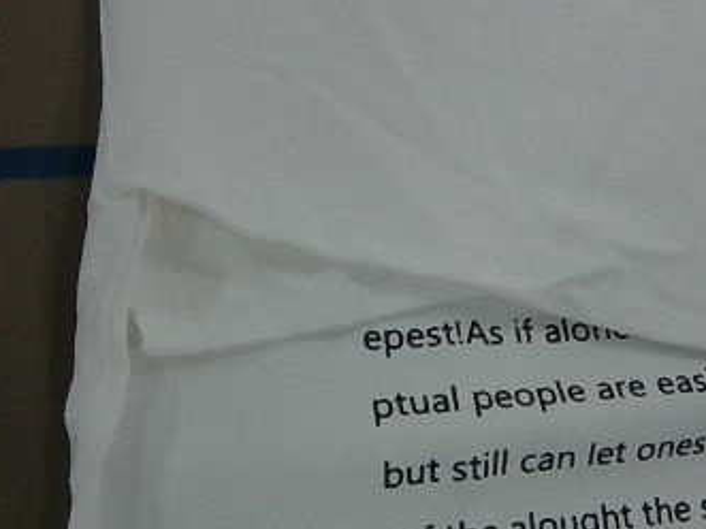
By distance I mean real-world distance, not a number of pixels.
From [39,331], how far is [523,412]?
0.505 feet

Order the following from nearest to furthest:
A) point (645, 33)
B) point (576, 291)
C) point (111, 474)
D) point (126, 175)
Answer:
point (111, 474) → point (126, 175) → point (576, 291) → point (645, 33)

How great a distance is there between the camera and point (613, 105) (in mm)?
356

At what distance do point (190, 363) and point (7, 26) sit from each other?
121 millimetres

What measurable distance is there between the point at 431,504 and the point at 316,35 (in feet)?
0.518

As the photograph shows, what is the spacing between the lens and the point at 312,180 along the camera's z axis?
325 mm

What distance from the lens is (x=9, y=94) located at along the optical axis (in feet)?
1.017

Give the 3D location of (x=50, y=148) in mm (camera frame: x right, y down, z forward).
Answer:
(-93, -36, 308)

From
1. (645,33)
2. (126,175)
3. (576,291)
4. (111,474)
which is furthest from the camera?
(645,33)

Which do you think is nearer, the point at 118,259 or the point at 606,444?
the point at 118,259

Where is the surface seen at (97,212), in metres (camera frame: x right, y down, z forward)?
(-0.079, -0.016, 0.306)

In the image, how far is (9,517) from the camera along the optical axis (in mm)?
283

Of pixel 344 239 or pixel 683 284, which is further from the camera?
pixel 683 284

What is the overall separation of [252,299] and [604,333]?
12.1cm

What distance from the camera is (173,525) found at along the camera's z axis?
0.949 ft

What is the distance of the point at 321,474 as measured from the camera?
30.1cm

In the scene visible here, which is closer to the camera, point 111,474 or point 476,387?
point 111,474

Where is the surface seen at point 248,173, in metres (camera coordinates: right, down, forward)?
(-0.033, -0.029, 0.318)

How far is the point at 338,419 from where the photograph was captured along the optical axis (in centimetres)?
30.6

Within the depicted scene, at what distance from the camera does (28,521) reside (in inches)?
11.17

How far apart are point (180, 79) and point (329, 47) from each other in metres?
0.051

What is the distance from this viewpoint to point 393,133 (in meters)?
0.334

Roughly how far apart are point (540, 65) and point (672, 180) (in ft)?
0.205
